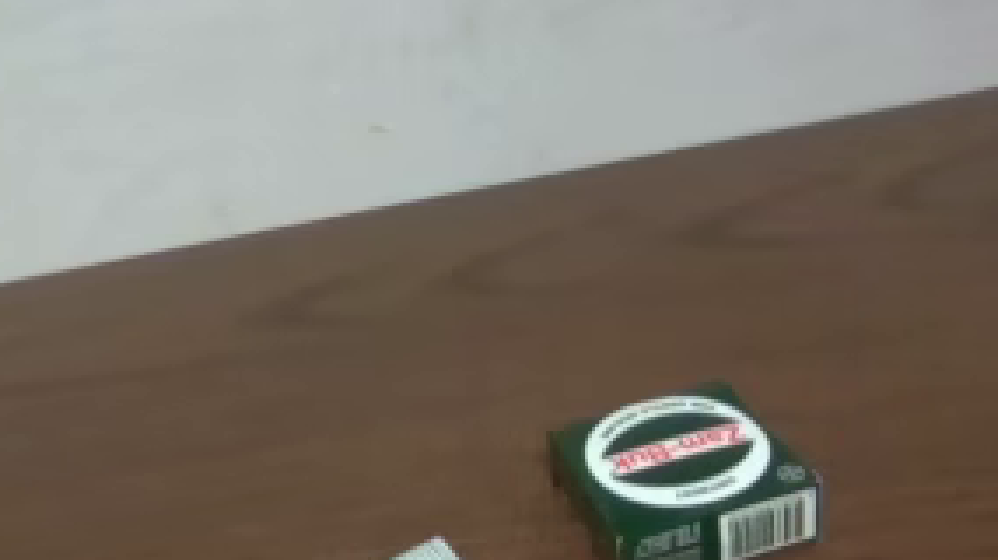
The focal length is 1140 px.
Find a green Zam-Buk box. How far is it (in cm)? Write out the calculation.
Pixel: (695, 491)
Opposite edges: (582, 516), (789, 451)
Span in pixels = √((789 - 582)² + (516 - 451)²) = 217 px
Physical span ≈ 6.5 cm
Depth = focal length · physical span / span in pixels = 1140 · 6.5 / 217 = 34.1 cm
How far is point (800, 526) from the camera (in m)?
0.336
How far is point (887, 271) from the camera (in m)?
0.462
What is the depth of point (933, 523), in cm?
33.9
